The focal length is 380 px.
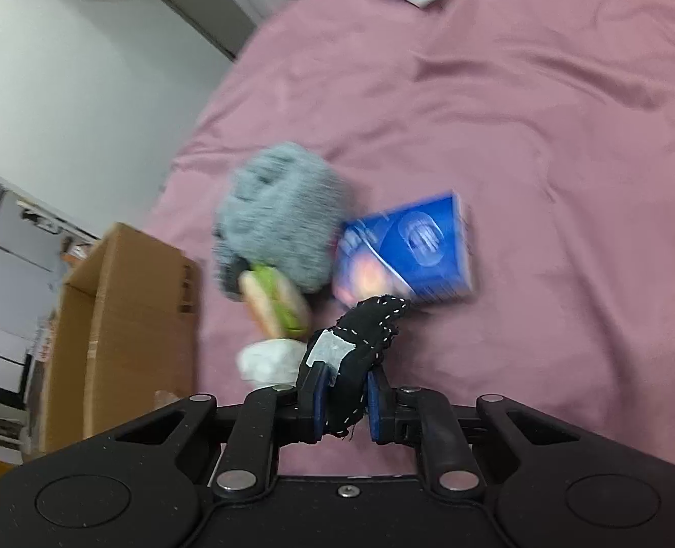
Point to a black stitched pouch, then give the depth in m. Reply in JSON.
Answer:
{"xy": [364, 347], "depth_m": 0.135}

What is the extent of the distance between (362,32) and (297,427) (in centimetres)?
38.2

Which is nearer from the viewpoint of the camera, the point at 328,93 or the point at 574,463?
the point at 574,463

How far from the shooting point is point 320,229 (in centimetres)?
20.3

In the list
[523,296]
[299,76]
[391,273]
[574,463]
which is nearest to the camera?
[574,463]

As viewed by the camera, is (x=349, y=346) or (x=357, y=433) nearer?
(x=349, y=346)

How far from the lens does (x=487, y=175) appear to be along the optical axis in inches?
7.53

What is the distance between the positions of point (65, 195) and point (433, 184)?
132.1 centimetres

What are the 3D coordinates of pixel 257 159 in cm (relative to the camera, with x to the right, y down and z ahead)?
(-5.1, -7.3, 23.2)

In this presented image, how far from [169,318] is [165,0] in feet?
4.952

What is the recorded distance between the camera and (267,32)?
49.7 centimetres

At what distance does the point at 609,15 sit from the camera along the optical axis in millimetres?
166

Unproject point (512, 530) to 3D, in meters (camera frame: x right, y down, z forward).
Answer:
(0.025, 0.036, 0.040)

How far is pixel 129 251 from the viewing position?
0.913 ft

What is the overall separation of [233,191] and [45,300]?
2494mm

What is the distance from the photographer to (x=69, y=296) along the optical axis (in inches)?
13.57

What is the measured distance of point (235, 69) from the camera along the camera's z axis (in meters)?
0.500

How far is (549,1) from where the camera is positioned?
20.8 cm

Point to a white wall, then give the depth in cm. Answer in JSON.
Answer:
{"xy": [59, 72], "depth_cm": 90.6}
